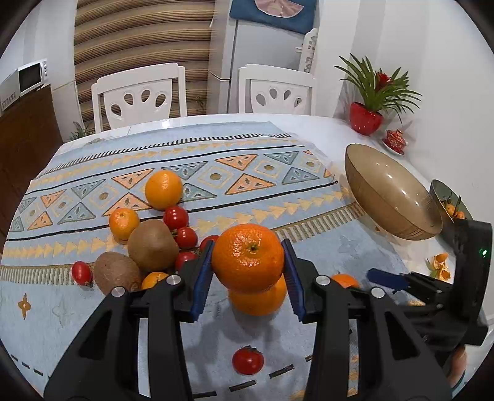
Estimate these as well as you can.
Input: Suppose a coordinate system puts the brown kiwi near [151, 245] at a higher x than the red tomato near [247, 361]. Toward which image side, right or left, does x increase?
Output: left
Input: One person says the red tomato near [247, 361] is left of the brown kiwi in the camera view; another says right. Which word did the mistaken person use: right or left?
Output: left
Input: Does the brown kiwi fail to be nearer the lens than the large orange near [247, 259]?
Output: yes
